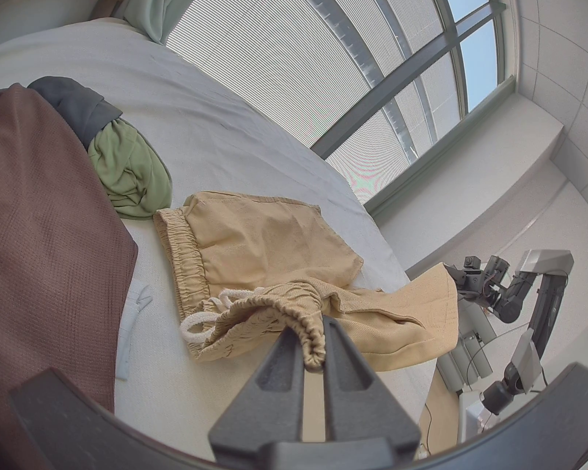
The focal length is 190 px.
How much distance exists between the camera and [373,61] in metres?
0.95

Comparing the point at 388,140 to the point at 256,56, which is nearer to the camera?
the point at 256,56

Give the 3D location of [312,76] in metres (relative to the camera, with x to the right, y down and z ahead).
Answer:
(0.104, -1.020, 0.973)

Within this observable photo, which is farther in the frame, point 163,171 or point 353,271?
point 353,271

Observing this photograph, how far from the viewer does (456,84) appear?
109.5 cm

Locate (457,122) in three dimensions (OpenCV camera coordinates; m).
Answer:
(1.860, -1.269, 1.476)

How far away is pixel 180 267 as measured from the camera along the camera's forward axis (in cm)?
17.5

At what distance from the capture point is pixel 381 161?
5.406ft

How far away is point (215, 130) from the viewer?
42.1cm

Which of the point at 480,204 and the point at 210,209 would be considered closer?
the point at 210,209

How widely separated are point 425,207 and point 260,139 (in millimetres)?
1884

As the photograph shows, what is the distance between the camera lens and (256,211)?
0.29 m

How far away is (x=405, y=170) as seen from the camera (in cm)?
176.9

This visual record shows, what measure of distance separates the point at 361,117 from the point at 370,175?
0.68 m

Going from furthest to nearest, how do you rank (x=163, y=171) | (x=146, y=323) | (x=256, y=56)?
(x=256, y=56), (x=163, y=171), (x=146, y=323)

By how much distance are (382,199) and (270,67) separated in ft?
5.49

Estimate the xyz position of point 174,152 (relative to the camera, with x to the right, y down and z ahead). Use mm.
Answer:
(-205, -135, 275)

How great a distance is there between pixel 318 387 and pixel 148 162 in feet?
1.12

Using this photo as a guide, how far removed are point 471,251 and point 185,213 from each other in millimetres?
2876

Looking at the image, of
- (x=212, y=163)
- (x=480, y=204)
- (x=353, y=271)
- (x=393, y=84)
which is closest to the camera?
(x=212, y=163)

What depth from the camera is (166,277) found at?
0.577 feet

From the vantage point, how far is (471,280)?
1.077 ft

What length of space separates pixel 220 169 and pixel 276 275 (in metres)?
0.24
